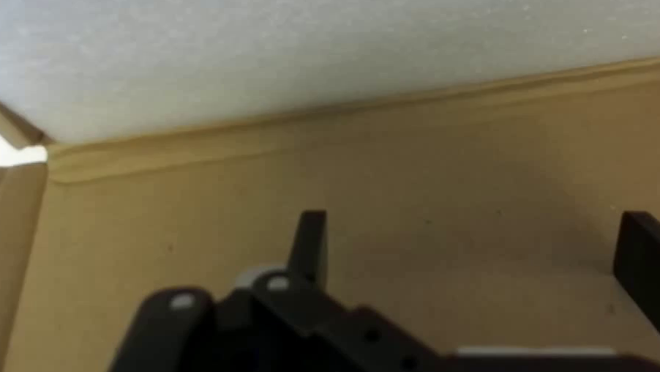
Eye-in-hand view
Tell me the distance between the point at 445,174 and point 121,45. In inches, please. -> approx. 4.4 inches
Now find how far point 201,115 is from point 574,49. In inches, please. -> approx. 5.4 inches
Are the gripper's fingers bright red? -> No, they're black.
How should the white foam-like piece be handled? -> Grip it gently and evenly, since a foam-like material could dent or crumble if squeezed hard.
I'm wondering how far point 628,340 is from point 563,218. In inches, please. -> approx. 1.6 inches
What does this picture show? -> A close-up from a black gripper shows a brown cardboard surface with a white, foam-like piece along the top.
Estimate depth: the point at 445,174. In inches, please. -> approx. 7.3 inches
